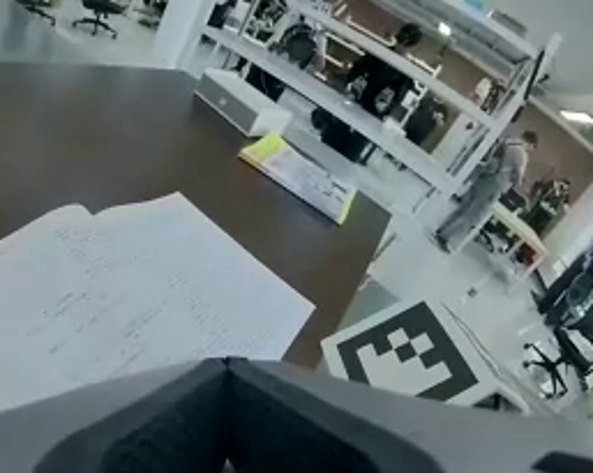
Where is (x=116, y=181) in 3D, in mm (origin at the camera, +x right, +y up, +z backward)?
(-255, 77, -447)

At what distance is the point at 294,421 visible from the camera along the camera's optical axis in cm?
8.4

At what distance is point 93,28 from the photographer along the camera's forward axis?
3705 mm

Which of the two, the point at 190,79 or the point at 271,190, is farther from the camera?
the point at 190,79

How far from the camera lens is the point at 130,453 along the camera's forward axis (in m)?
0.065

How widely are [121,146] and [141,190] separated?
0.118 meters

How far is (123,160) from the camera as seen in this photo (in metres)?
0.491

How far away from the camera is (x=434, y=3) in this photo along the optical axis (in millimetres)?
1826

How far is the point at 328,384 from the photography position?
9.7cm

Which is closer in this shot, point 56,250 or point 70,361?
point 70,361

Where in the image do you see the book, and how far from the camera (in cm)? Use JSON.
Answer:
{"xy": [116, 291], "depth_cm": 31.1}

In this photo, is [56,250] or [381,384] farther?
[56,250]

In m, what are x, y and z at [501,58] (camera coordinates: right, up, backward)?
(1.440, 1.140, -2.099)

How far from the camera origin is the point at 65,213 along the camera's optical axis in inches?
13.25

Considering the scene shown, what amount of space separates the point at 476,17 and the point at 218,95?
160.1cm

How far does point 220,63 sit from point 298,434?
3203mm

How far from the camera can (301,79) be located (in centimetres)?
222.4

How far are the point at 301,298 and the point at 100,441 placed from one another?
0.429 metres
